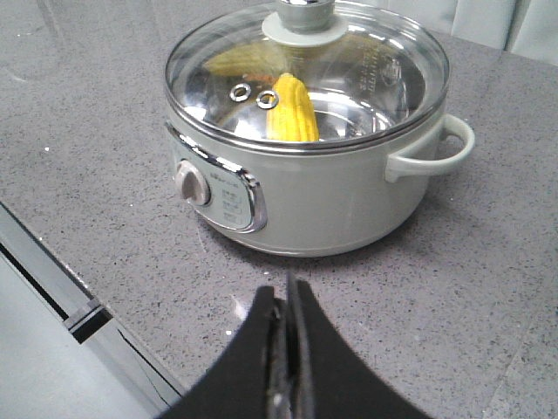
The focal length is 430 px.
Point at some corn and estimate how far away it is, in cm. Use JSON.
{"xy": [291, 121], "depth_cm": 35.1}
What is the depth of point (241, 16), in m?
0.419
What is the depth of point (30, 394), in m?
1.093
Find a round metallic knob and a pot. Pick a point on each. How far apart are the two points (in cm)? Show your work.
Round metallic knob: pixel (193, 187), depth ≈ 34.3 cm
Pot: pixel (293, 194), depth ≈ 31.3 cm
Difference in the image plane ≈ 7.9 cm
Depth difference = 34.3 - 31.3 = 3.0 cm
Straight-line distance = √(difference in the image plane² + depth difference²) = √(7.9² + 3.0²) = 8.5 cm
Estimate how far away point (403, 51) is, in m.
0.377
